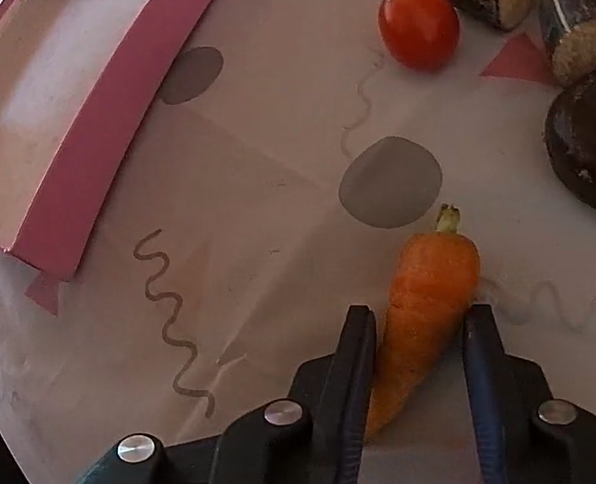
the camera and the surface at (x=274, y=142) less than 100 millimetres apart? Yes or no? -> No.
Next: the surface at (x=159, y=243) or the surface at (x=503, y=282), which is closer to the camera? -> The surface at (x=503, y=282).
I want the one farther from the camera, the surface at (x=177, y=103) or the surface at (x=431, y=403). -> The surface at (x=177, y=103).
depth of the surface at (x=446, y=155)
Answer in millimetres. No need to be exact. Don't use digits. -> One hundred forty millimetres.
Tell me the distance from the viewpoint to the surface at (x=301, y=14). Answer in millimetres. No need to be exact. Don't use digits. -> One hundred eighty-four millimetres.
